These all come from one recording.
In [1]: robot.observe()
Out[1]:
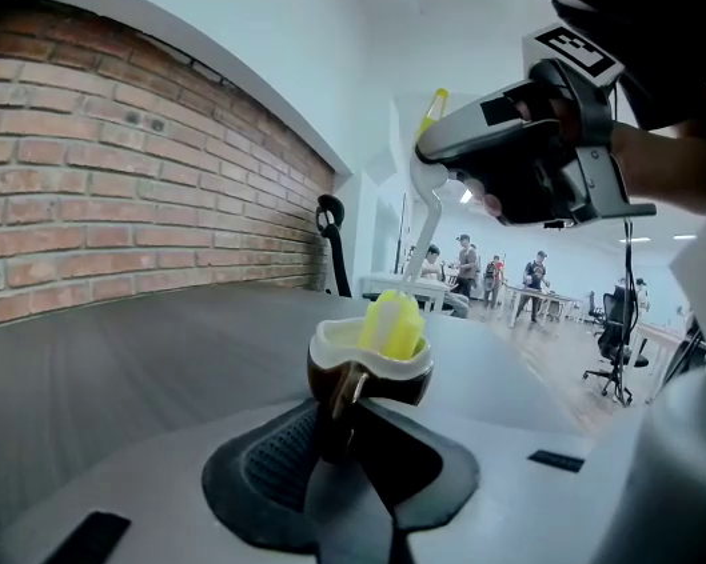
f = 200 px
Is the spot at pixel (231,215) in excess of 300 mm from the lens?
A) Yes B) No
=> A
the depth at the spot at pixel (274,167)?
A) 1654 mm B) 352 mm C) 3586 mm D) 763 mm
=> D
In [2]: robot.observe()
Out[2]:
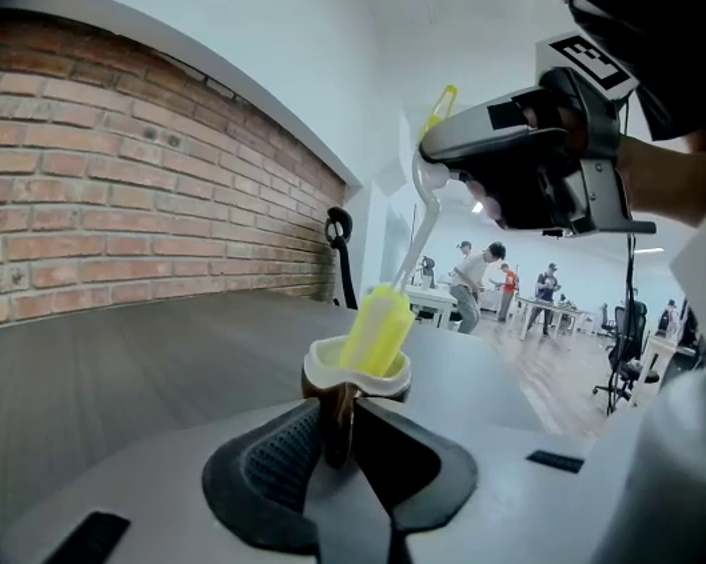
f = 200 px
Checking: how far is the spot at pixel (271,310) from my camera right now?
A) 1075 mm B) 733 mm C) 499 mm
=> C
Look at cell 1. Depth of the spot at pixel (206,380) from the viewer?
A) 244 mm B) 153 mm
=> B
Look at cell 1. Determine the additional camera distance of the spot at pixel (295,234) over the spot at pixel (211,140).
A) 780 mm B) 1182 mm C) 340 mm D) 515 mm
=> D
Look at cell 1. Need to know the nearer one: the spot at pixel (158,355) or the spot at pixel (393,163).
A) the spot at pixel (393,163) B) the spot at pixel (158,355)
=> B
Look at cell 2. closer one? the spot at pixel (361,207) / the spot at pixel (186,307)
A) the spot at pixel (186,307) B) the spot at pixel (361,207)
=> A
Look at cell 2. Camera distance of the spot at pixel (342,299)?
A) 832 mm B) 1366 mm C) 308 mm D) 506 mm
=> B
